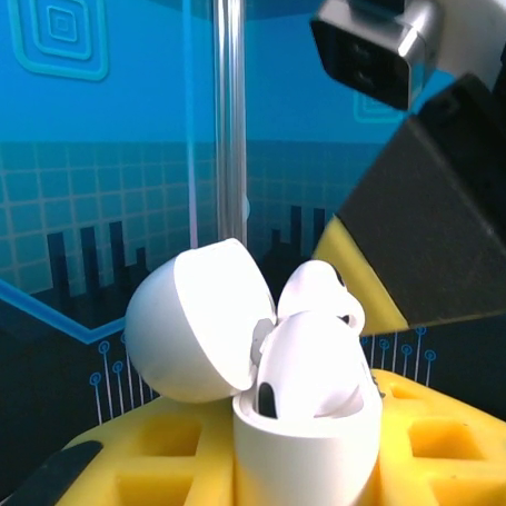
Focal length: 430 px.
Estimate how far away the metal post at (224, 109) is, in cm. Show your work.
True size: about 5.0 cm
Endpoints: (214, 109), (244, 109)
Apparent size = 244 - 214 = 30 px
Depth = focal length * true size / apparent size = 430 * 5.0 / 30 = 71.7 cm
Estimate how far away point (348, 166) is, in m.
0.669
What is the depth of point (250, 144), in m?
0.748
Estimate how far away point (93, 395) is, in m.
0.589
